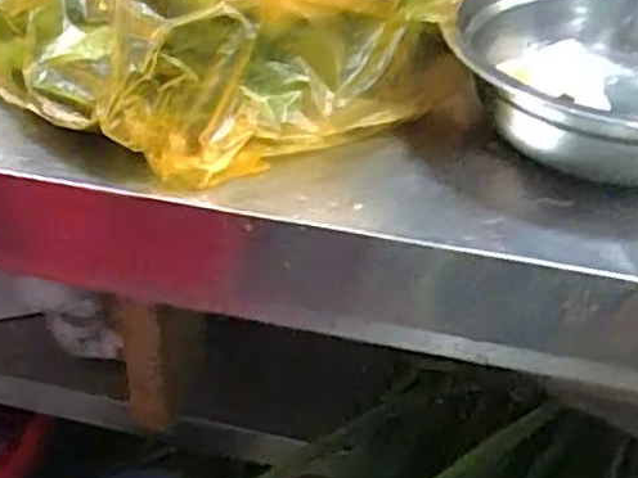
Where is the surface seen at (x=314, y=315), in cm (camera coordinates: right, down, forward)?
(-0.3, 3.7, 38.2)

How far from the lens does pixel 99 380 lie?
624mm

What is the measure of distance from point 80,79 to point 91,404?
37.7 centimetres

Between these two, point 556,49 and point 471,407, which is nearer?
point 556,49

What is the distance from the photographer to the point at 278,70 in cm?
35.1

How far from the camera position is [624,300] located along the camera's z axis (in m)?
0.340

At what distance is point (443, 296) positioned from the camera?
0.357 m

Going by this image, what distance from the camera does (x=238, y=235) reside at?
1.166 feet

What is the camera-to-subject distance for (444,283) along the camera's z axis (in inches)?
13.85

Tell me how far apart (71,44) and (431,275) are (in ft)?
0.636

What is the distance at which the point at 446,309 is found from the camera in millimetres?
361

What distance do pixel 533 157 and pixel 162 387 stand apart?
1.176 ft

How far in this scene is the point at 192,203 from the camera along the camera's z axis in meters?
0.349

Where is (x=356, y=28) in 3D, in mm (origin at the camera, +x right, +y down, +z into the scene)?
(17, -100, 372)

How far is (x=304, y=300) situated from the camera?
374 mm

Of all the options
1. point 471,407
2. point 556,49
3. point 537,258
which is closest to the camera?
point 537,258

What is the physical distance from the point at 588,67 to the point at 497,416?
0.258 metres

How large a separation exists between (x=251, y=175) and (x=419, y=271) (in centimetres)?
9.0

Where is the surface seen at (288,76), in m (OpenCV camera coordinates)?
(-0.015, -0.074, 0.353)

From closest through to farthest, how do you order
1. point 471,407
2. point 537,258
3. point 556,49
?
point 537,258, point 556,49, point 471,407
